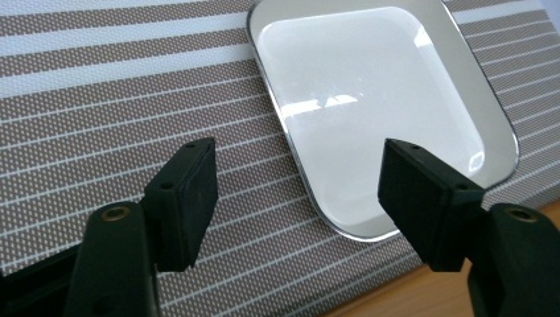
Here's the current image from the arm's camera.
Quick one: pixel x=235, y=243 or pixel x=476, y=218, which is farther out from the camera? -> Pixel x=235, y=243
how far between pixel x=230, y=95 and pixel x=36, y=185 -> 10.0 cm
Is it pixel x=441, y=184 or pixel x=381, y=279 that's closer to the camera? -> Pixel x=441, y=184
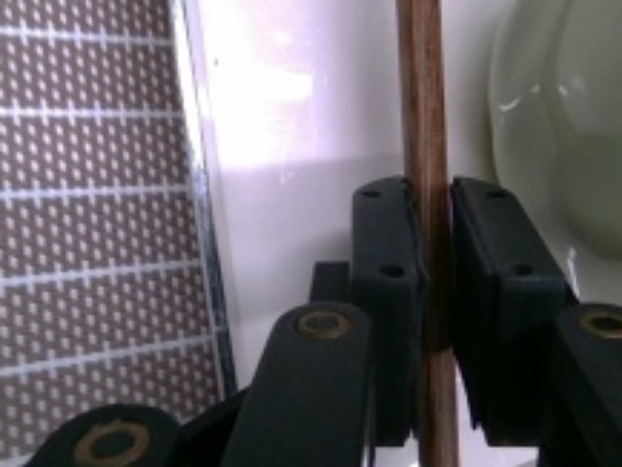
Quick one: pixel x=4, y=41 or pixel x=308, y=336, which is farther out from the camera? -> Pixel x=4, y=41
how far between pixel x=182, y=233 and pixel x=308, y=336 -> 4.1 cm
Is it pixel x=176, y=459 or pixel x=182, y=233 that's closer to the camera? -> Pixel x=176, y=459
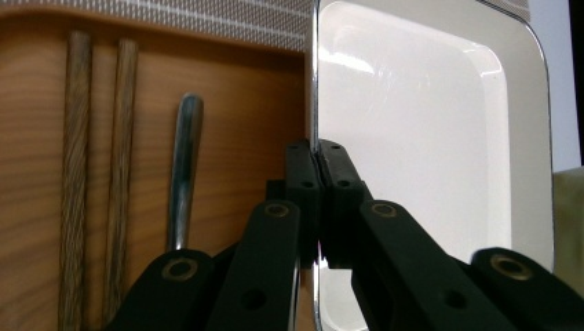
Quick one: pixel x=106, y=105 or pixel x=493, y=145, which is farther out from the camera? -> Pixel x=493, y=145
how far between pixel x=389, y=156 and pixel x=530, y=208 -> 9.9 cm
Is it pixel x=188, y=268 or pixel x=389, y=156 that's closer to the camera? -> Pixel x=188, y=268
